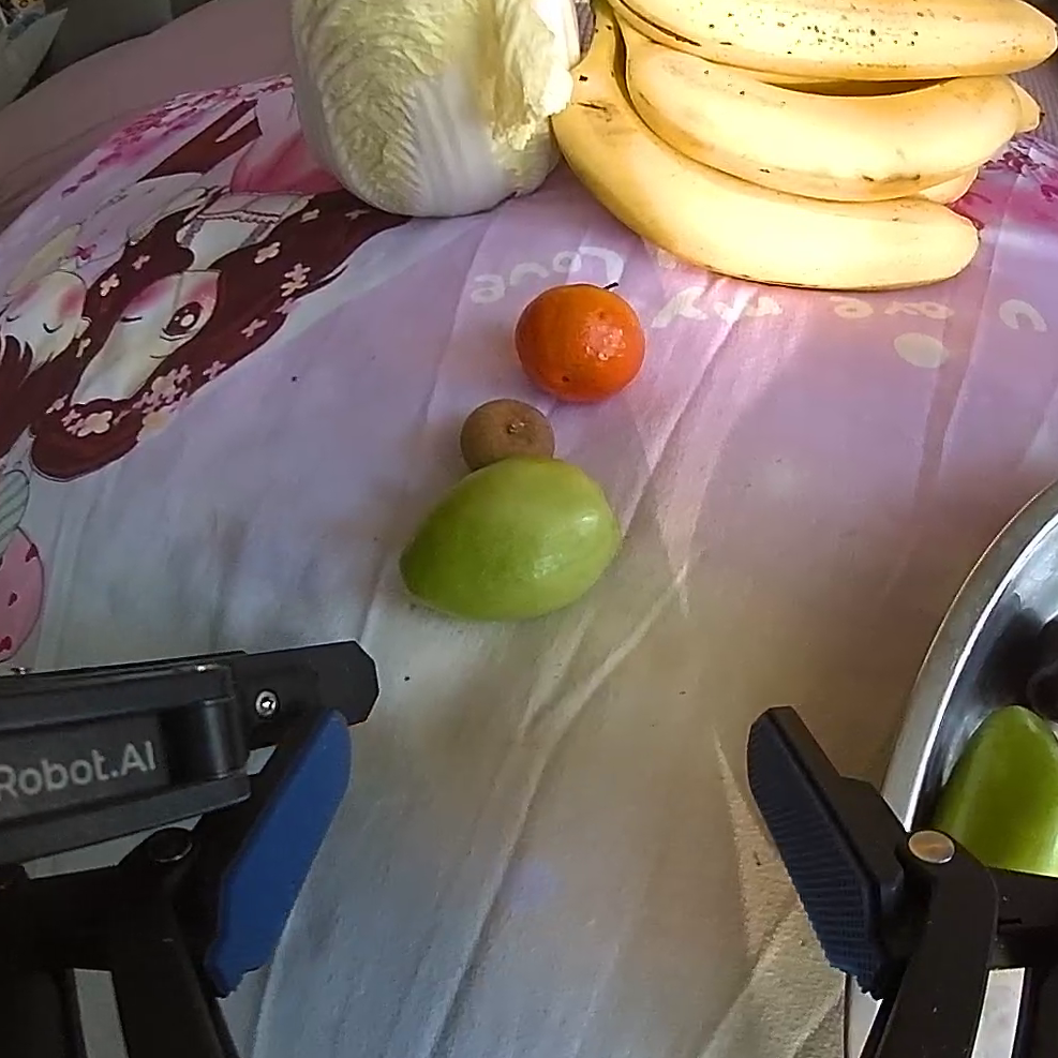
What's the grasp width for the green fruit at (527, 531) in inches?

around 1.9 inches

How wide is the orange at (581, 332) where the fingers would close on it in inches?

around 1.5 inches

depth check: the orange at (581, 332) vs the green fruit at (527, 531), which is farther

the orange

